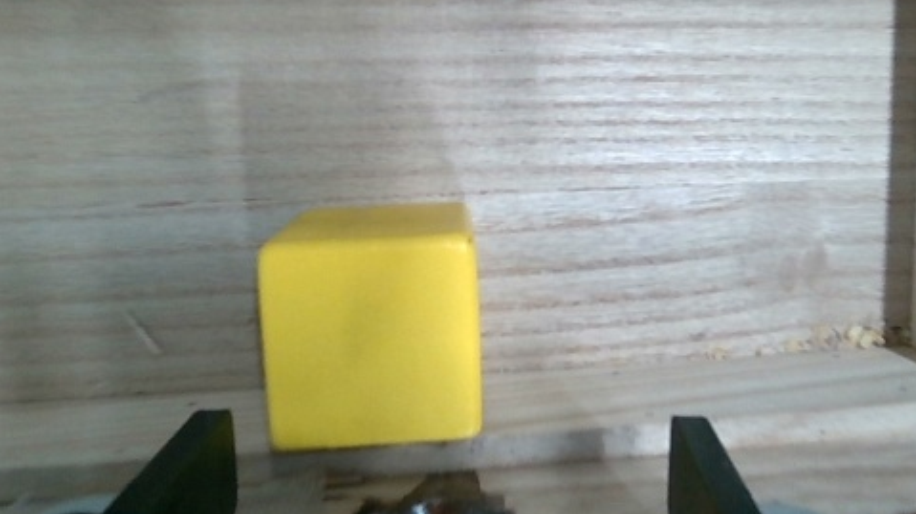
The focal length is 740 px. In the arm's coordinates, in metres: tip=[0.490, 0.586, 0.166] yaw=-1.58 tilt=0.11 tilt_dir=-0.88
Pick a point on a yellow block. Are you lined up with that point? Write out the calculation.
Yellow block: at (370, 287)
Where the gripper would land: (458, 422)
Offset right in the image ≈ -0.019 m
Offset up in the image ≈ 0.033 m
Image right, in the arm's axes = (cos(yaw), sin(yaw)) = (cos(-1.58), sin(-1.58)) = (-0.009, -1.000)
Image up, in the arm's axes = (-sin(yaw), cos(yaw)) = (1.000, -0.009)
Move = offset right * image right + offset up * image up = -0.019 * (-0.009, -1.000) + 0.033 * (1.000, -0.009) = (0.033, 0.019) m
New position = tip + move = (0.490, 0.586) + (0.033, 0.019) = (0.523, 0.605) m
Length of the move = sqrt(0.033^2 + 0.019^2) = 0.038 m
Lined up (within 0.02 m)? 0.038 >= 0.02, so no
